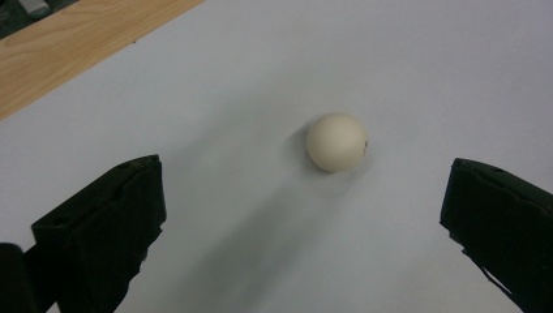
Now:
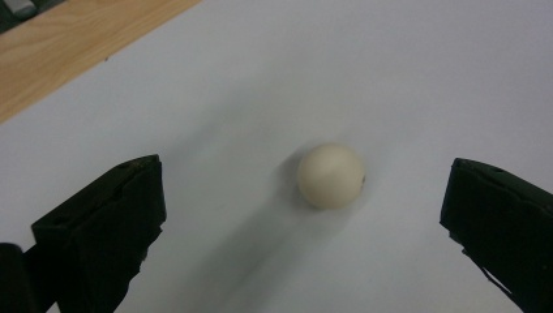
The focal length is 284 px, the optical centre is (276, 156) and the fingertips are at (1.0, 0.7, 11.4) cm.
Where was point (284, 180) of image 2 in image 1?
[294, 148]
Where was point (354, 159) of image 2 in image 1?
[358, 126]
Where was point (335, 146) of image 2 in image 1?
[342, 115]
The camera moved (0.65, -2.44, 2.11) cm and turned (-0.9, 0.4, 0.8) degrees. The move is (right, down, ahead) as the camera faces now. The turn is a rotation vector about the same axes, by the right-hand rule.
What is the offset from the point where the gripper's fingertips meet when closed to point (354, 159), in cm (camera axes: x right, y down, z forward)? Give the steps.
In image 1: (358, 126)
Lens distortion: small
Corrected for the turn = (358, 126) rotated by (0.9, -0.4, -0.8) degrees = (356, 120)
Disparity in y = 120 − 159 = -39 px
Pixels from centre = 120 − 156 = -36 px
Depth = (focal length × move down − pixels from centre × move ahead) / disparity = (284 × (-2.44) − (-36) × 2.11) / (-39) = (-692.96 − (-75.96)) / (-39) = -617 / (-39) = 15.8 cm
Right of the camera = (x − centre x) × depth / focal length = (354 − 276) × 15.8 / 284 = 4.3 cm
Down from the camera = (y − centre y) × depth / focal length = (159 − 156) × 15.8 / 284 = 0.2 cm
From the fingertips = (right, down, depth) − fingertips = (4.3, 0.2, 15.8) − (1.0, 0.7, 11.4) = (3.3, -0.5, 4.4) cm
Between the fingers? no
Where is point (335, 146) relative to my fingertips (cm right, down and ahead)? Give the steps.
In image 1: (342, 115)
Lens distortion: small
Corrected for the turn = (342, 115) rotated by (0.9, -0.4, -0.8) degrees = (339, 110)
Disparity in y = 110 − 146 = -36 px
Pixels from centre = 110 − 156 = -46 px
Depth = (focal length × move down − pixels from centre × move ahead) / disparity = (284 × (-2.44) − (-46) × 2.11) / (-36) = (-692.96 − (-97.06)) / (-36) = -595.9 / (-36) = 16.6 cm
Right of the camera = (x − centre x) × depth / focal length = (335 − 276) × 16.6 / 284 = 3.4 cm
Down from the camera = (y − centre y) × depth / focal length = (146 − 156) × 16.6 / 284 = -0.6 cm
From the fingertips = (right, down, depth) − fingertips = (3.4, -0.6, 16.6) − (1.0, 0.7, 11.4) = (2.4, -1.3, 5.2) cm
Between the fingers? no
